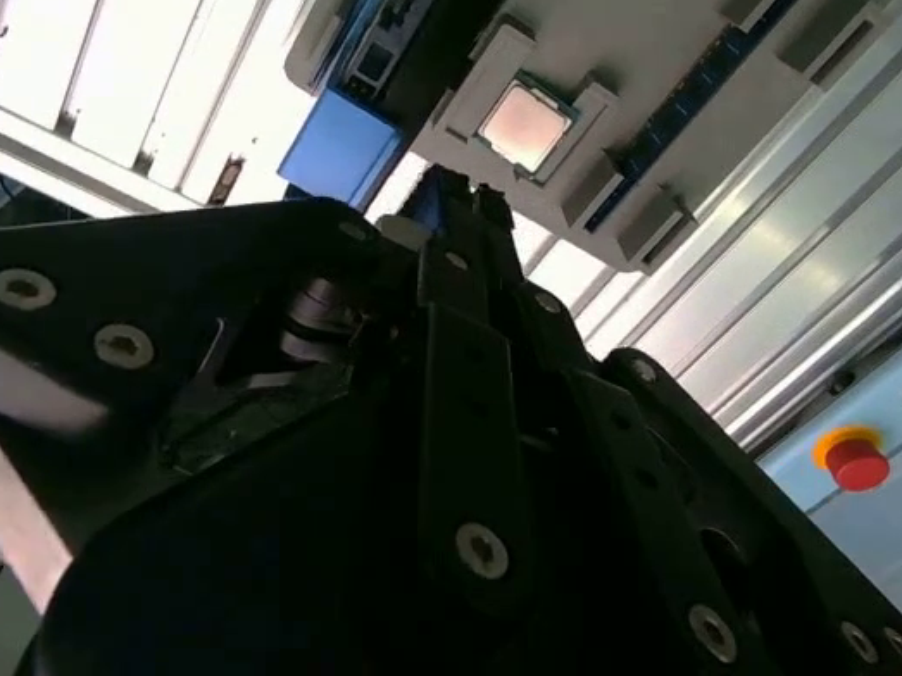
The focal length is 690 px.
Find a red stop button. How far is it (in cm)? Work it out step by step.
Location: (856, 461)
Edges: (843, 441), (872, 488)
Apparent size = √((872 - 843)² + (488 - 441)²) = 55 px
Physical size ≈ 3.1 cm
Depth = focal length · physical size / apparent size = 690 · 3.1 / 55 = 38.9 cm
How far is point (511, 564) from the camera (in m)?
0.07
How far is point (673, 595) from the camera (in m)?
0.07
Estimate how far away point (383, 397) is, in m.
0.09
